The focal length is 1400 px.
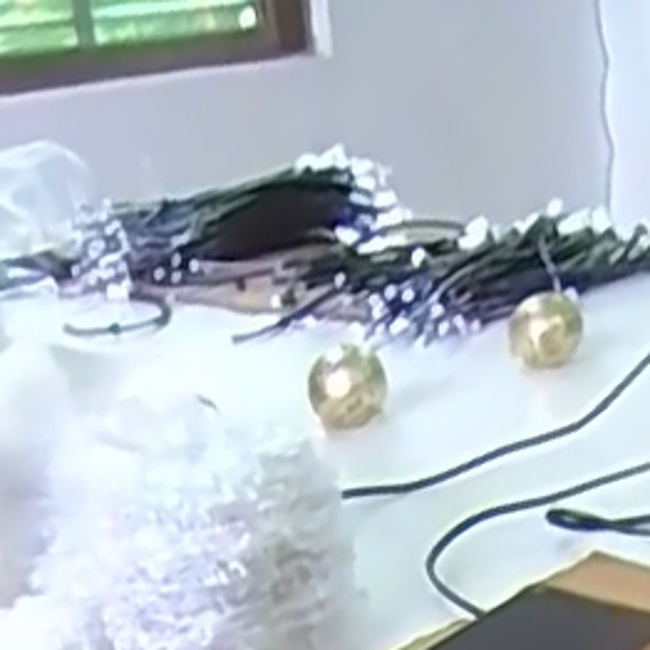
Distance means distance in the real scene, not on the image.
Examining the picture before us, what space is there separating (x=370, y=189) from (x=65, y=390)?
1.349 meters

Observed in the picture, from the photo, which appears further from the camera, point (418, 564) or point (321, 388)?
point (321, 388)

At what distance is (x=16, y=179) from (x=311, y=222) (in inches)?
21.84

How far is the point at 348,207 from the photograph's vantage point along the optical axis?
77.53 inches

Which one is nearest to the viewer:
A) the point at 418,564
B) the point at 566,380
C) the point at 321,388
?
the point at 418,564

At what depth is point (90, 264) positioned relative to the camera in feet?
6.177

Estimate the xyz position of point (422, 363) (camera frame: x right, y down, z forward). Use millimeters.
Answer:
(90, 36, 1297)

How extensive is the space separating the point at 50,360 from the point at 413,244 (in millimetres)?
1122

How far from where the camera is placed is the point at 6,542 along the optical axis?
65.6cm

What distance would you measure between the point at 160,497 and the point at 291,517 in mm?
66

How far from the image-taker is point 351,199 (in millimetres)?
1974

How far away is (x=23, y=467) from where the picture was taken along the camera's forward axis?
2.123 ft

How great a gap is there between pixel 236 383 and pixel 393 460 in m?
0.404

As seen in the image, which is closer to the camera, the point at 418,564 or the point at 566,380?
the point at 418,564

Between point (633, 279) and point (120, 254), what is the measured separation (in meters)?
0.675

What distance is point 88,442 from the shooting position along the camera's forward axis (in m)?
0.613

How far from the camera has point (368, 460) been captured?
1.017m

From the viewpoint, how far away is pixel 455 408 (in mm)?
1124

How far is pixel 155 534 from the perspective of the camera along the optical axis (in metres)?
0.586

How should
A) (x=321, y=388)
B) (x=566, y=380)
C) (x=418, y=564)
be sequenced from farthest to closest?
(x=566, y=380)
(x=321, y=388)
(x=418, y=564)

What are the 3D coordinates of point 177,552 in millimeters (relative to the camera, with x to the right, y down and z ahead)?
(-62, 95, 576)

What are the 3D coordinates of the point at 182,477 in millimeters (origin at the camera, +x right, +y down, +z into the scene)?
(-61, 65, 591)
